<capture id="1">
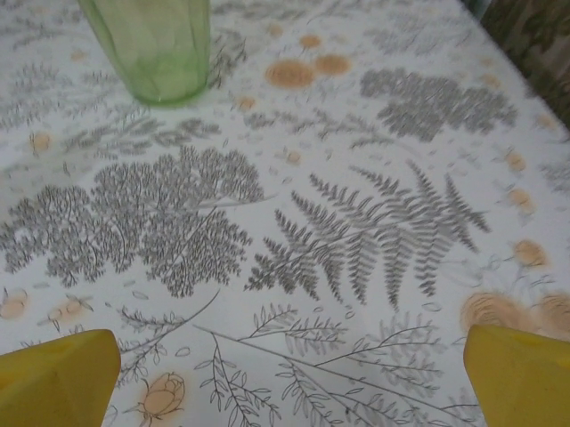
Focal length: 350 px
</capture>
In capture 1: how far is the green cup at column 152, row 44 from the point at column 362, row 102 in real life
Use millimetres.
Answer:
161 millimetres
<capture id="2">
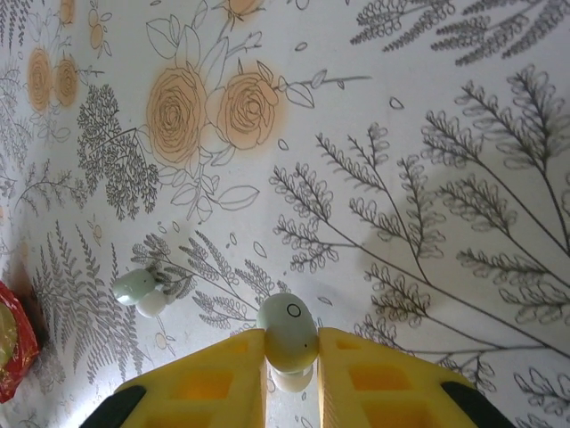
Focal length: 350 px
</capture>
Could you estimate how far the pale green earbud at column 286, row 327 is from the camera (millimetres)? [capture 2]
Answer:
89 millimetres
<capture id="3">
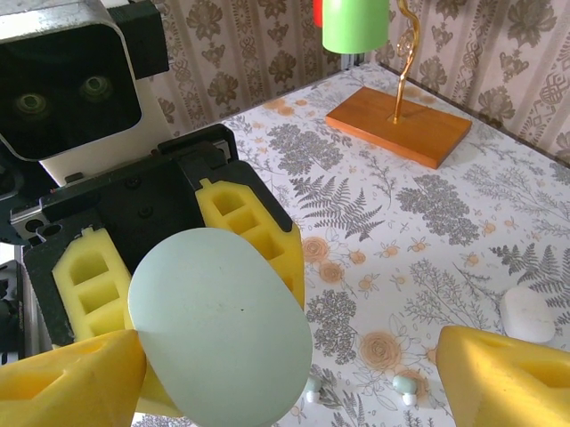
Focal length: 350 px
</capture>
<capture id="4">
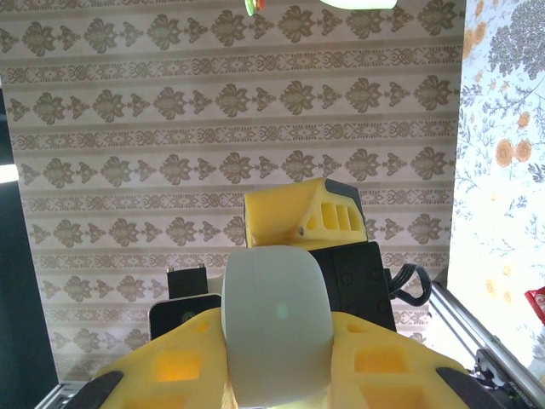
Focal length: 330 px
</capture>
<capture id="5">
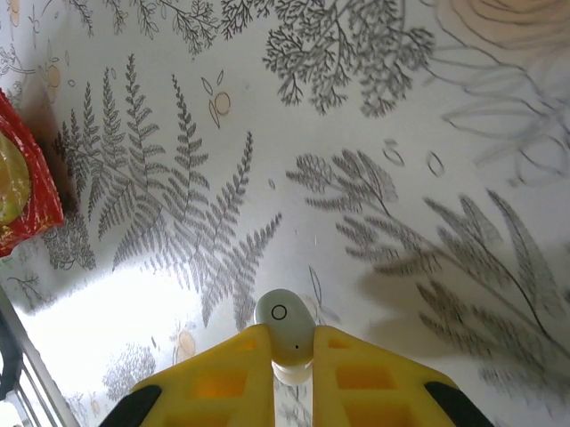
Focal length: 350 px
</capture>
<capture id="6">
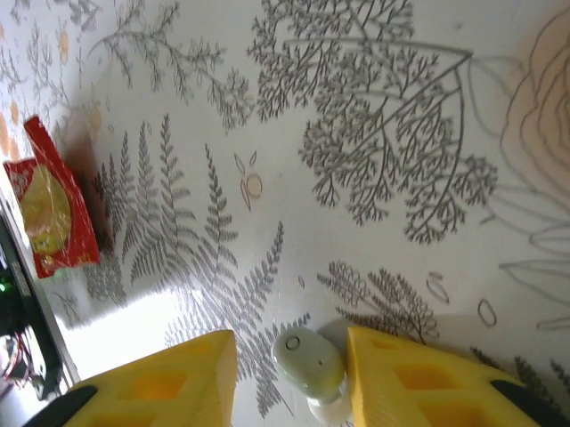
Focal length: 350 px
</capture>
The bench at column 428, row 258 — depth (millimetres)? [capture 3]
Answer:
426 millimetres
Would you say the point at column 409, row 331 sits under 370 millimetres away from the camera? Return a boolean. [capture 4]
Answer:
False
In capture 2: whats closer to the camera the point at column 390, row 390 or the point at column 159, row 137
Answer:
The point at column 390, row 390
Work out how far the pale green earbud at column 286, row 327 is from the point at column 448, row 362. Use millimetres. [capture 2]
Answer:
42 millimetres
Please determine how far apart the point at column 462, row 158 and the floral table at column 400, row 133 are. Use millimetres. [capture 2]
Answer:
17 millimetres
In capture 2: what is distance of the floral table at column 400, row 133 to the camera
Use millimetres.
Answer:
90 millimetres
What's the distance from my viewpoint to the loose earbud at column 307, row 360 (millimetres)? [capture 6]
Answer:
93 millimetres
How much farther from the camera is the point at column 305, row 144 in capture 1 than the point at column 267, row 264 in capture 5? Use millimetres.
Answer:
135 millimetres
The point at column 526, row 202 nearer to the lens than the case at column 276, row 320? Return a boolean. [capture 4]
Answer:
False
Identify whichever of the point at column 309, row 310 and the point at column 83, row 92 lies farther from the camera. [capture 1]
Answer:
The point at column 83, row 92
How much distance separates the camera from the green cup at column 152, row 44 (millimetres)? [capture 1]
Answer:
213 millimetres
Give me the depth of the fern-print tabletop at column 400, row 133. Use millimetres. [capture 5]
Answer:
87 millimetres
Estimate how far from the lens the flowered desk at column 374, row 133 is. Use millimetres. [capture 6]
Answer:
83 millimetres
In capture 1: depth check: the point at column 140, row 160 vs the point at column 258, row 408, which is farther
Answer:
The point at column 140, row 160
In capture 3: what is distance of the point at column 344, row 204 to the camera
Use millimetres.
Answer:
499 millimetres
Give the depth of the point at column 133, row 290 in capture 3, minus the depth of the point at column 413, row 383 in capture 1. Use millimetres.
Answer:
-73 millimetres
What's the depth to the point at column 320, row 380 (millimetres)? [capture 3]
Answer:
345 millimetres
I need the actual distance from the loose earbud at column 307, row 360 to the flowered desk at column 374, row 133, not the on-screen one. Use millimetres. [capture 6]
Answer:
61 millimetres
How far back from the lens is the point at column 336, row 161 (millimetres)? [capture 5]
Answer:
98 millimetres
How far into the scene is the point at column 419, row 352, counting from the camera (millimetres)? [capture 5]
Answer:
91 millimetres
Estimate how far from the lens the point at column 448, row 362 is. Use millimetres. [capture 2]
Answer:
88 millimetres
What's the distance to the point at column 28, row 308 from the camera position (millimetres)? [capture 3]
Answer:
438 millimetres
